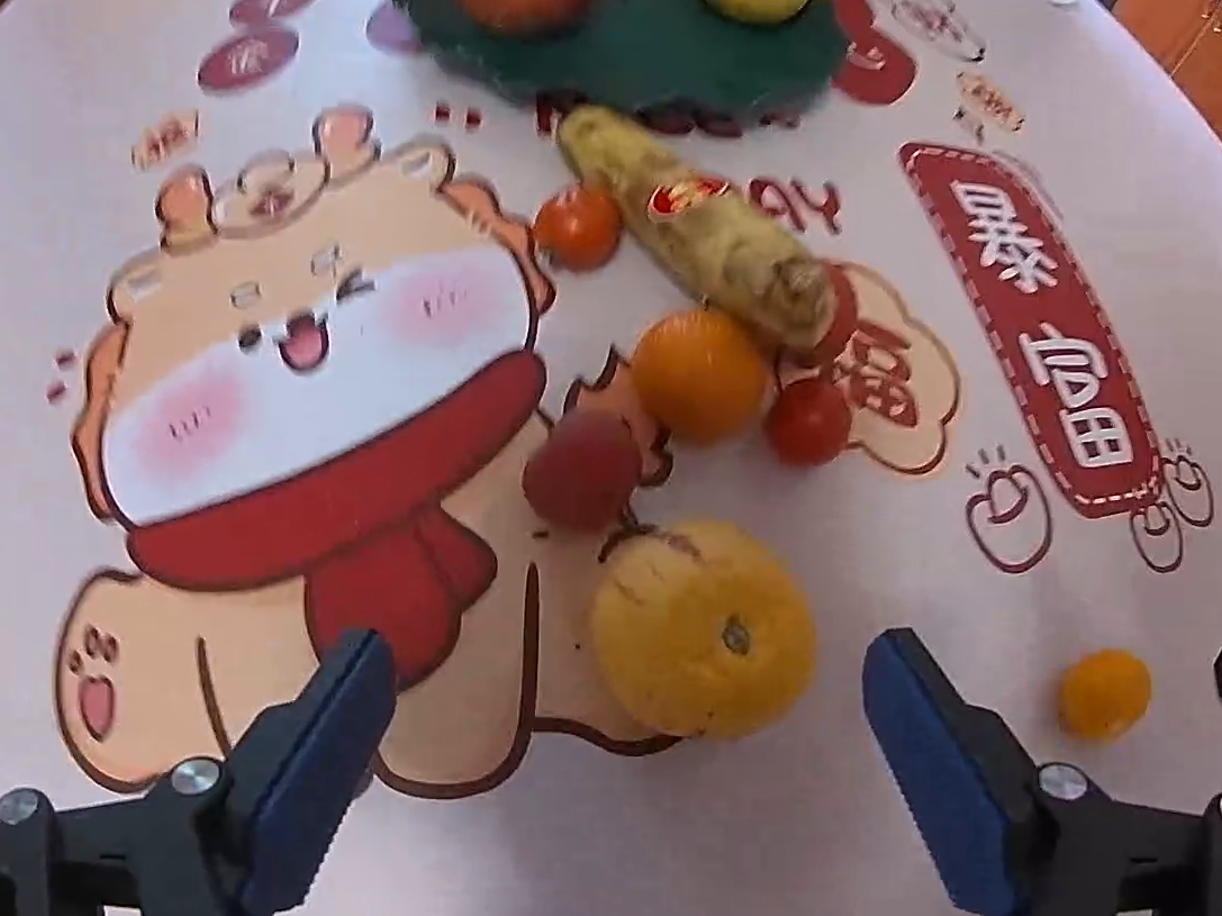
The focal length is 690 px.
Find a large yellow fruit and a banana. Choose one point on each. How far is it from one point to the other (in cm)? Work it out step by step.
Large yellow fruit: at (704, 628), depth ~ 14.4 cm
Banana: at (716, 233), depth ~ 19.6 cm
Gap in the image plane ~ 10.3 cm
Depth gap = 19.6 - 14.4 = 5.2 cm
Total distance = sqrt(gap in the image plane**2 + depth gap**2) = sqrt(10.3**2 + 5.2**2) = 11.5 cm
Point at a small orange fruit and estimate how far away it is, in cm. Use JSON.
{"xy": [1103, 692], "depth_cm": 17.8}
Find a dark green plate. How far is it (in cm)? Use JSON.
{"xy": [658, 29], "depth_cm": 30.7}
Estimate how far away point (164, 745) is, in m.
0.154
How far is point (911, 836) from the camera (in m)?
0.174
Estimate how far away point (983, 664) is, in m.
0.200
